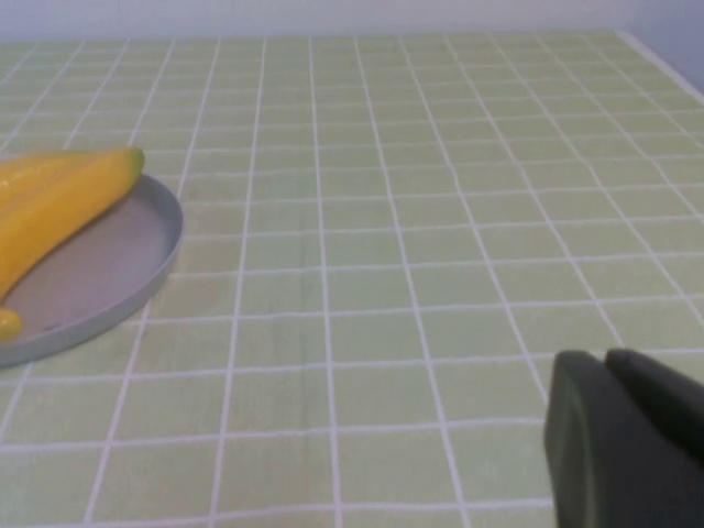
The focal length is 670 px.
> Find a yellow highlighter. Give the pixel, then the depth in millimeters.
no yellow highlighter in view
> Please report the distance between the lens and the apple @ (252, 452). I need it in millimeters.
not in the image
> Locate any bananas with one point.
(55, 204)
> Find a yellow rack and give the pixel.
no yellow rack in view
